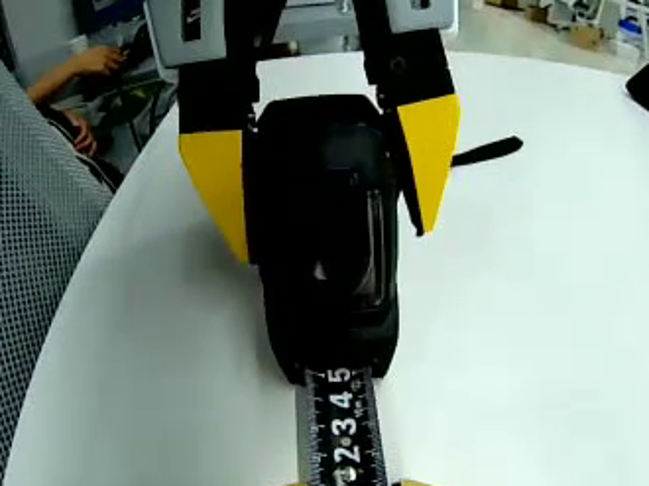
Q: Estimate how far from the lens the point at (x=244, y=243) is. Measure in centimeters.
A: approximately 14.2 cm
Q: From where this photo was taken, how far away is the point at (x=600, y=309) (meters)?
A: approximately 0.162 m
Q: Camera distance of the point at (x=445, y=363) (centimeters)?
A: approximately 15.4 cm
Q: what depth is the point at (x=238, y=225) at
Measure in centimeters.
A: approximately 14.0 cm
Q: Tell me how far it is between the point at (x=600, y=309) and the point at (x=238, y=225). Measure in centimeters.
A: approximately 16.3 cm
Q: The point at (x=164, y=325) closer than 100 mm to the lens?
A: no
